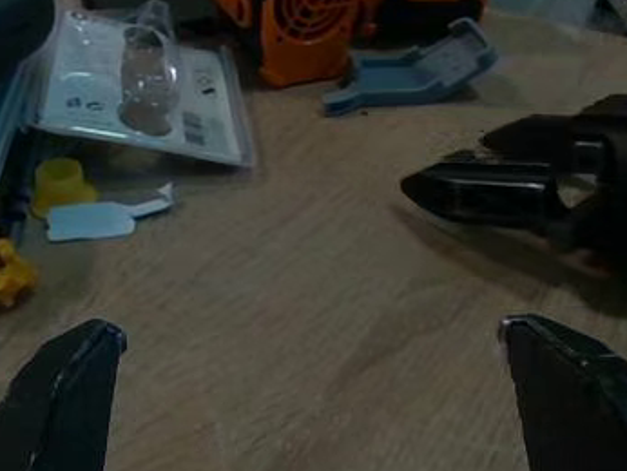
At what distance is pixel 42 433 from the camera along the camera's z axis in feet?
0.248

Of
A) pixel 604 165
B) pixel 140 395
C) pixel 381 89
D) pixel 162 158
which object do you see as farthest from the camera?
pixel 381 89

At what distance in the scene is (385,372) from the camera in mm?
264

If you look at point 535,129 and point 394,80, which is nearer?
point 535,129

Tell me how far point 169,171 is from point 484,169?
0.148 metres

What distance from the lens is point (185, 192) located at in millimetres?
348

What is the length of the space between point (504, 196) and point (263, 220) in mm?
104

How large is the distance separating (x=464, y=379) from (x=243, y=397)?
0.078 metres

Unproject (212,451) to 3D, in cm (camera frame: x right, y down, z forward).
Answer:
(-3.2, 6.8, 23.1)

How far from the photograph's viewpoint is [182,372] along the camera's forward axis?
0.257 meters

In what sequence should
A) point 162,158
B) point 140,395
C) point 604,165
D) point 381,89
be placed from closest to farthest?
point 140,395 < point 604,165 < point 162,158 < point 381,89

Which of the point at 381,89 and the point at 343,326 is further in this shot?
the point at 381,89

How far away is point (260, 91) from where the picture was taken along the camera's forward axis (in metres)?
0.435

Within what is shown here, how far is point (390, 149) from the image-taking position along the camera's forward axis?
391 mm

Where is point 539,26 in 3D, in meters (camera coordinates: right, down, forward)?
(0.160, -0.149, 0.541)

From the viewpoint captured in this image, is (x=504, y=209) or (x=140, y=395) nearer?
(x=140, y=395)

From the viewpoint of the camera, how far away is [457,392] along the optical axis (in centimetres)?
25.8

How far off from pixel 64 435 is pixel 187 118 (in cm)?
31.0

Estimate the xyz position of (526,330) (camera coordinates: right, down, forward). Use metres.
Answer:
(0.029, 0.013, 0.105)

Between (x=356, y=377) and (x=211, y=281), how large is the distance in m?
0.074

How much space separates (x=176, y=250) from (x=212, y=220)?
27mm

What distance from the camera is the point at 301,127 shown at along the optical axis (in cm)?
40.5

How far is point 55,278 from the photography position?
11.55 inches
